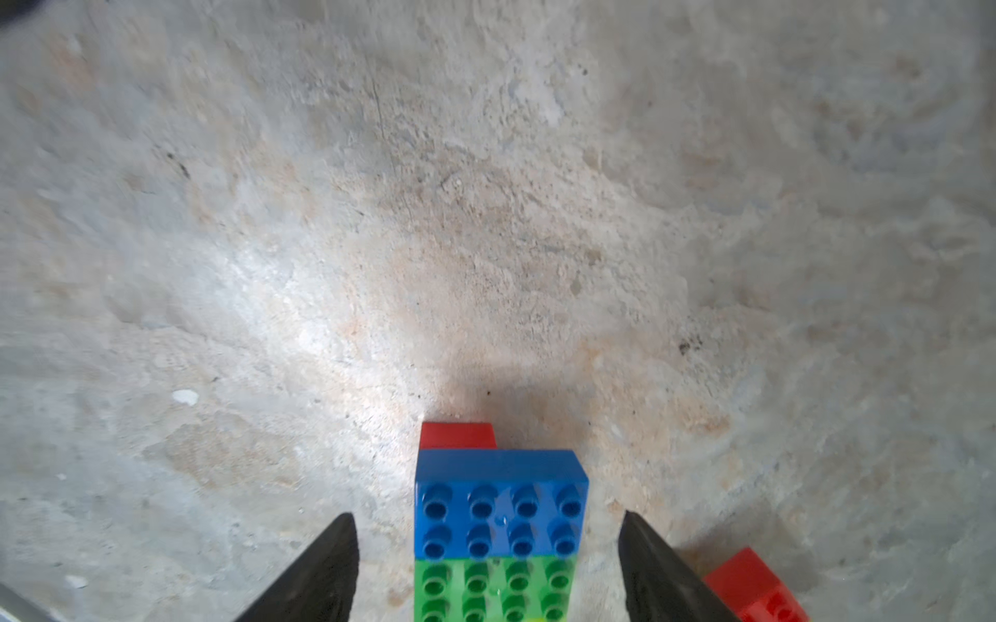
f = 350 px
[request] Is the separate red brick at column 755, row 586 positioned to the left or right of the gripper in this frame?
[reply] right
[request] how far do I still have to push forward to be even with the blue brick at column 498, row 506
Give it in cm. A rough figure will do.
[reply] 2
[request] Work out how far the gripper fingertips are from the green brick at column 497, row 590. Give it in cm. A rough figure will do.
[reply] 6
[request] Determine the axial distance between the fingertips and the separate red brick at column 755, row 586. Give it in cm. A rough figure will do.
[reply] 3
[request] Check whether the end effector's approach axis comes within 0.84 centimetres of the blue brick at column 498, row 506.
[reply] No
